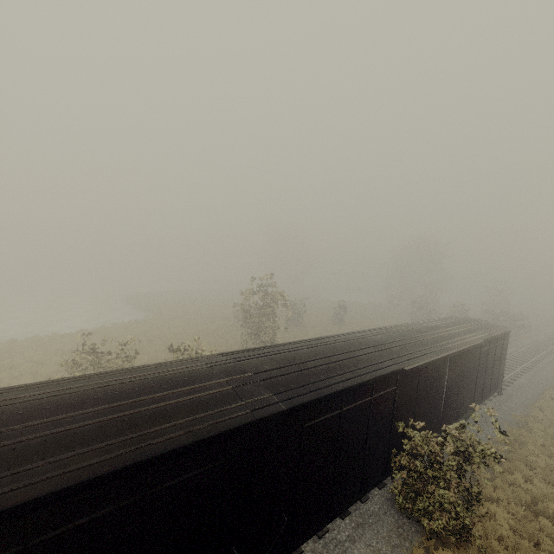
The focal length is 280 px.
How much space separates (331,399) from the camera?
6586mm

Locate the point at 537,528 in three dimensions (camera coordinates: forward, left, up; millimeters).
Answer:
(8922, -8378, -8099)

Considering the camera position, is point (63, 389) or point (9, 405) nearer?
point (9, 405)

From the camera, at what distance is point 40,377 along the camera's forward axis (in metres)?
15.9

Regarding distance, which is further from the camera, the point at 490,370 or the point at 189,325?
the point at 189,325

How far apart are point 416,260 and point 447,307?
21523 mm

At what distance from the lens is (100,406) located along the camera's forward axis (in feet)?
15.9

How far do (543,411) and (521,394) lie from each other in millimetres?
1666

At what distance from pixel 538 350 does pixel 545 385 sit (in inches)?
510

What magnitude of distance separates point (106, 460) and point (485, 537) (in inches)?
451

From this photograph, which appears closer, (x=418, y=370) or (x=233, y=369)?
(x=233, y=369)

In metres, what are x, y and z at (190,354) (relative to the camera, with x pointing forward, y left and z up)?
(14.54, 4.57, -4.07)

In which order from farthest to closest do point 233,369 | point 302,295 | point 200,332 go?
point 302,295
point 200,332
point 233,369

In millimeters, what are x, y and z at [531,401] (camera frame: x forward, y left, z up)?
(18547, -17069, -8317)

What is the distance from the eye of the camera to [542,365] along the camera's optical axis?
2589 centimetres

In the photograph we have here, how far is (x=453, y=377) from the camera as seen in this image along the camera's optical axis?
1155cm

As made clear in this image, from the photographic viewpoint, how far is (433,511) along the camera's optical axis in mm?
8227

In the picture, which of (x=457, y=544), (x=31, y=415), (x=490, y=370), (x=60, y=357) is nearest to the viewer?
(x=31, y=415)

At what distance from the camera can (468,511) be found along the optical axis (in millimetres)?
8297

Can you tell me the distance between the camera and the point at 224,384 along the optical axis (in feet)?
20.0
